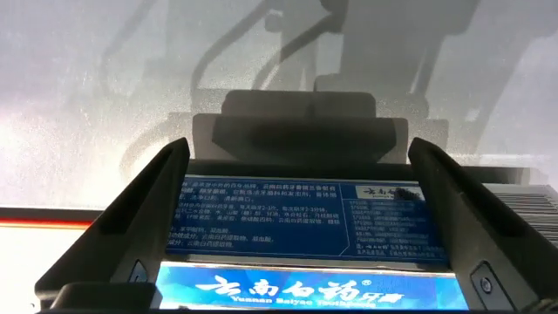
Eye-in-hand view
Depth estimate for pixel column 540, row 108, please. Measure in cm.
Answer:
~13.4 centimetres
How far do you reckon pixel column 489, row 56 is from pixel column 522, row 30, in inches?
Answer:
~0.6 inches
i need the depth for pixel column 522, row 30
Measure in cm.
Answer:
~12.5 centimetres
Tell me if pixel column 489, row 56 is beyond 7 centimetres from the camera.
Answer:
Yes
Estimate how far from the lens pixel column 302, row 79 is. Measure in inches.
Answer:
~5.4 inches
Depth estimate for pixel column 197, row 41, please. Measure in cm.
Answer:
~13.5 centimetres
